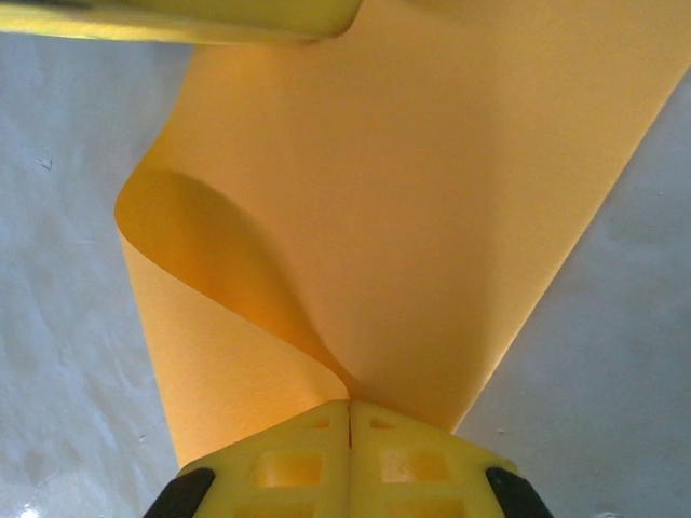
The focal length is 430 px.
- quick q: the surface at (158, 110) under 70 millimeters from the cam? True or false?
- false
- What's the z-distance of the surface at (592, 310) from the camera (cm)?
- approximately 7.1 centimeters
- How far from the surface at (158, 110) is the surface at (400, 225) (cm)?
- approximately 7.6 centimeters
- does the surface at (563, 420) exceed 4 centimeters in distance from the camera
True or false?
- true
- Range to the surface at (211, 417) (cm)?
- approximately 11.1 centimeters
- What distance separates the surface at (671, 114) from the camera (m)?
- approximately 0.064 meters
